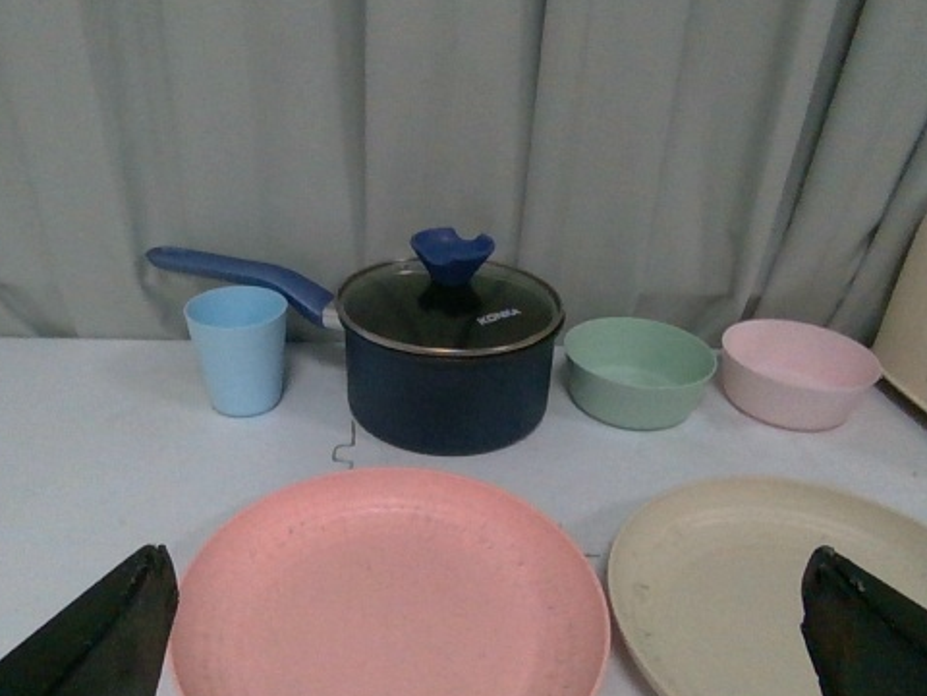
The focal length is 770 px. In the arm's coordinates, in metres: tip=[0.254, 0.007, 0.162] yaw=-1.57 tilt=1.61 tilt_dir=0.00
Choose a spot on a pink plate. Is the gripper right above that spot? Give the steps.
Pink plate: at (389, 633)
Going straight down, the gripper lands: below the picture
Error right in the picture: about -0.007 m
Error up in the picture: about 0.231 m
Picture right, in the arm's axes = (cos(yaw), sin(yaw)) = (cos(-1.57), sin(-1.57)) = (0.001, -1.000)
Picture up, in the arm's axes = (-sin(yaw), cos(yaw)) = (1.000, 0.001)
Move = error right * picture right + error up * picture up = -0.007 * (0.001, -1.000) + 0.231 * (1.000, 0.001) = (0.231, 0.007) m
New position = tip + move = (0.254, 0.007) + (0.231, 0.007) = (0.485, 0.014) m
Distance to move = sqrt(0.231^2 + 0.007^2) = 0.231 m
Lined up (within 0.02 m)? 0.231 >= 0.02, so no
